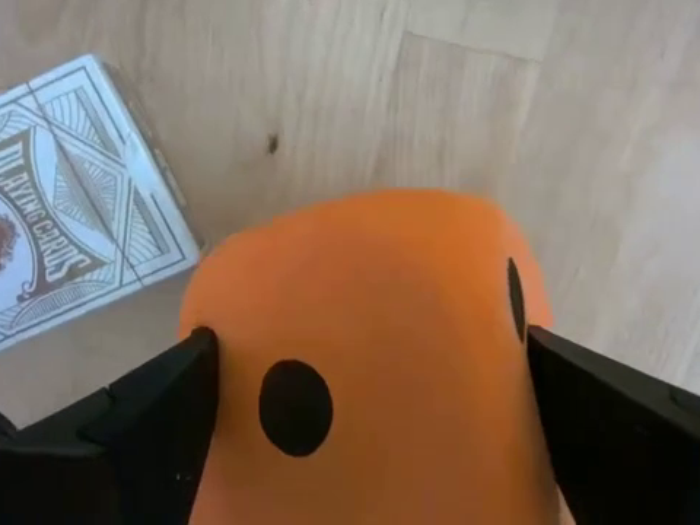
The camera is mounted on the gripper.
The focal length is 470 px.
Which way is the orange die at pixel (363, 350) from the fingertips, left or right, and how far?
Left by 0.3 centimeters.
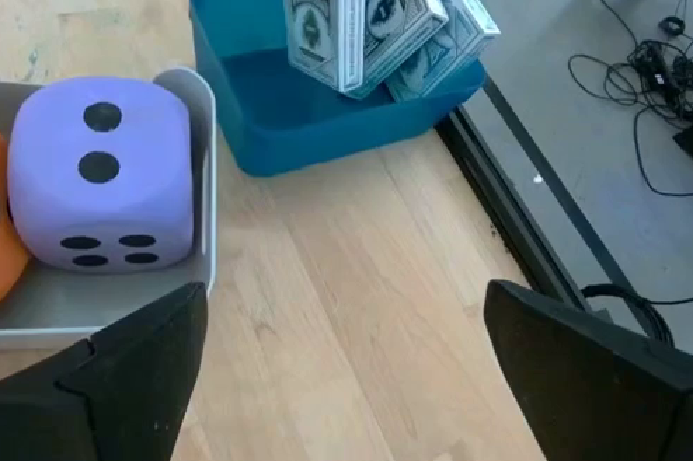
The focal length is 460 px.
Which way is the purple die at pixel (103, 177) from the fingertips, left or right, and how far?
[A] right by 9.8 centimeters
[B] left by 9.8 centimeters
[B]
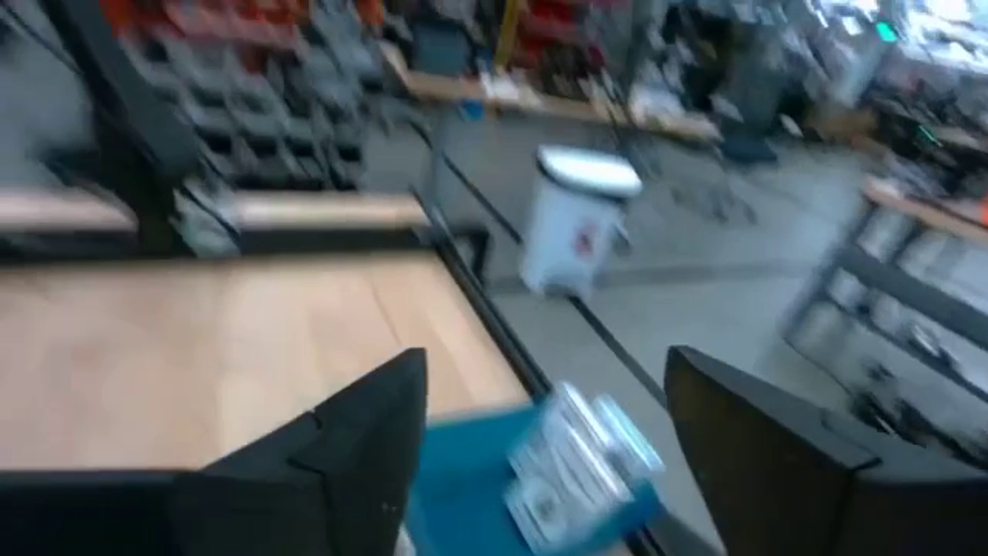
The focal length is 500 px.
Which way is the blue bin at pixel (456, 462) from the fingertips, left or right, and how far?
[A] right by 4.7 centimeters
[B] left by 4.7 centimeters
[B]
